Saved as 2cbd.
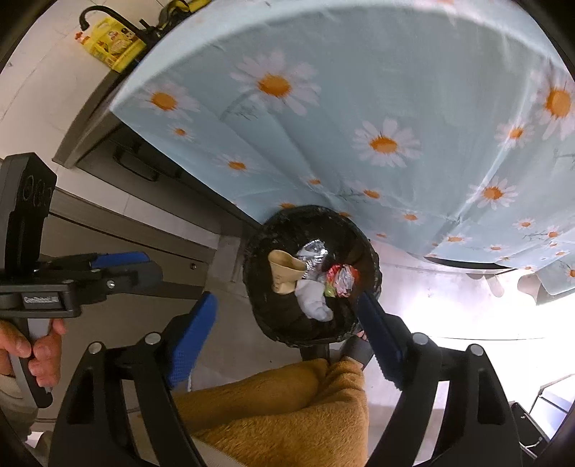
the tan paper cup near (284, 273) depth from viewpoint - 419 mm
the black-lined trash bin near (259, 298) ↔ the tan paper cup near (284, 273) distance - 68 mm
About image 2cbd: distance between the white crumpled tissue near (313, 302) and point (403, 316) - 549 mm
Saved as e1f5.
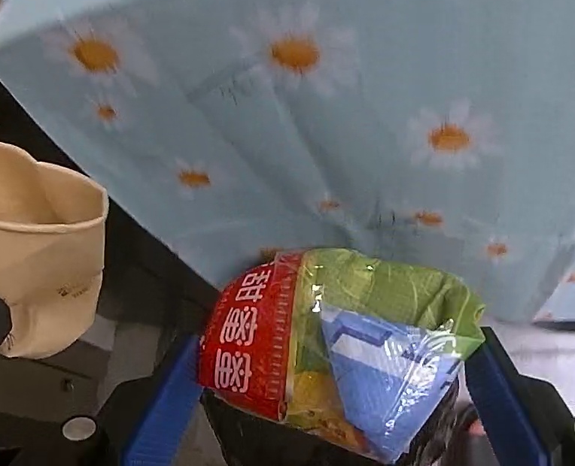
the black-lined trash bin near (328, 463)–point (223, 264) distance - 237 mm
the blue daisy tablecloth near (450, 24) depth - 167 mm
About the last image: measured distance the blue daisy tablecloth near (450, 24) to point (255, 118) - 123 mm
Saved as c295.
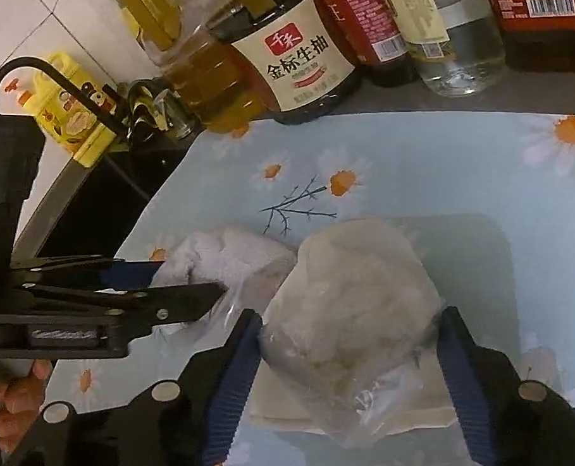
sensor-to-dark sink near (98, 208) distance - 733 mm
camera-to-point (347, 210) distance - 235 mm
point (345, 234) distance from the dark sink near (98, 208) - 720 mm
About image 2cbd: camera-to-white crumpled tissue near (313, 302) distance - 417 mm
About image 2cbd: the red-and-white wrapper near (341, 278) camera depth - 419 mm
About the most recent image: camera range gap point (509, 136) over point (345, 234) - 46 mm
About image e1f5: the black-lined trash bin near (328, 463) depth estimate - 438 mm
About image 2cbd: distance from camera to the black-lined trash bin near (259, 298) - 409 mm
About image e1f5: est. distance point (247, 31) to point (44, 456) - 180 mm
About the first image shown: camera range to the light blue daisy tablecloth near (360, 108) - 126 mm
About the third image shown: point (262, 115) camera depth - 378 mm
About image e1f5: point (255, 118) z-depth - 254 mm
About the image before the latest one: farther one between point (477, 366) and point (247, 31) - Point (247, 31)
